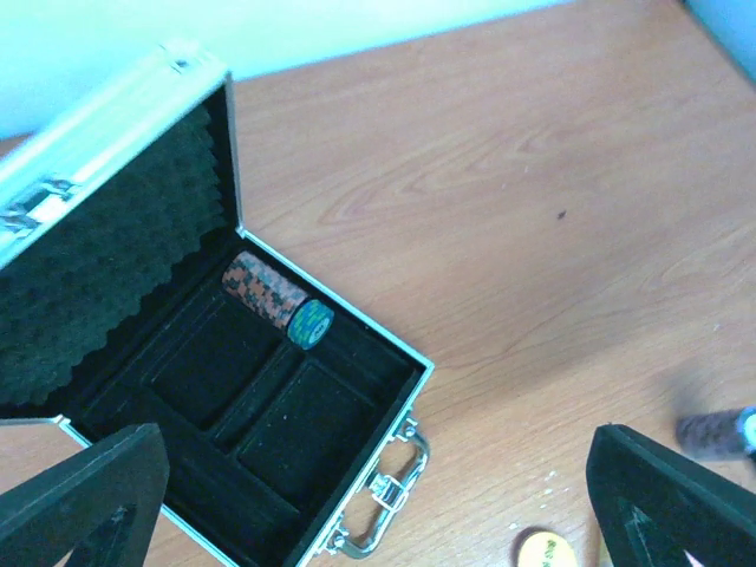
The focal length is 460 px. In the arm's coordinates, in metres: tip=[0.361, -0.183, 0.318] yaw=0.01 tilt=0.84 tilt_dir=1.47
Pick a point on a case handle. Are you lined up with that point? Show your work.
Case handle: pixel (390, 490)
Spot straight below the gripper: (332, 473)
Offset right in the image ≈ 0.045 m
Offset up in the image ≈ -0.012 m
Image right, in the arm's axes = (cos(yaw), sin(yaw)) = (cos(0.01), sin(0.01)) = (1.000, 0.010)
Image up, in the arm's axes = (-sin(yaw), cos(yaw)) = (-0.010, 1.000)
Move = offset right · image right + offset up · image up = 0.045 · (1.000, 0.010) + (-0.012) · (-0.010, 1.000) = (0.045, -0.012) m
Goal = tip + move = (0.361, -0.183) + (0.045, -0.012) = (0.406, -0.195) m
Length of the move = √(0.045² + (-0.012)²) = 0.047 m
Lined up (within 0.02 m)? 0.047 ≥ 0.02, so no
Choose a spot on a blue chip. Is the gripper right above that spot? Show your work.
Blue chip: pixel (311, 321)
Spot straight below the gripper: (332, 473)
Offset right in the image ≈ -0.022 m
Offset up in the image ≈ 0.113 m
Image right, in the arm's axes = (cos(yaw), sin(yaw)) = (cos(0.01), sin(0.01)) = (1.000, 0.010)
Image up, in the arm's axes = (-sin(yaw), cos(yaw)) = (-0.010, 1.000)
Move = offset right · image right + offset up · image up = -0.022 · (1.000, 0.010) + 0.113 · (-0.010, 1.000) = (-0.023, 0.113) m
Goal = tip + move = (0.361, -0.183) + (-0.023, 0.113) = (0.338, -0.070) m
Length of the move = √((-0.023)² + 0.113²) = 0.115 m
Lined up (within 0.02 m)? 0.115 ≥ 0.02, so no
